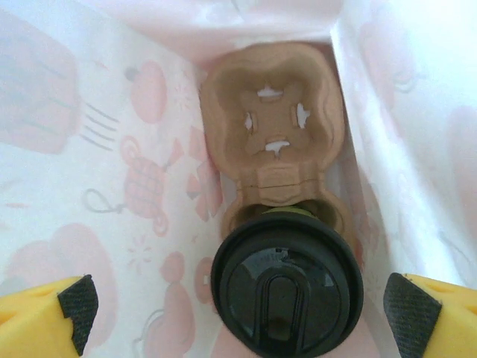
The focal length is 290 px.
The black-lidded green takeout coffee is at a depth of 0.158 meters.
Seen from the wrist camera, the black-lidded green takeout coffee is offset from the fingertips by 0.027 meters to the right.
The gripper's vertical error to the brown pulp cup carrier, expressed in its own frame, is 0.006 meters up.
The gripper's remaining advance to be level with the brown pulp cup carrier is 0.188 meters.
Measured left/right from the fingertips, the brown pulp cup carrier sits 0.009 meters to the right.
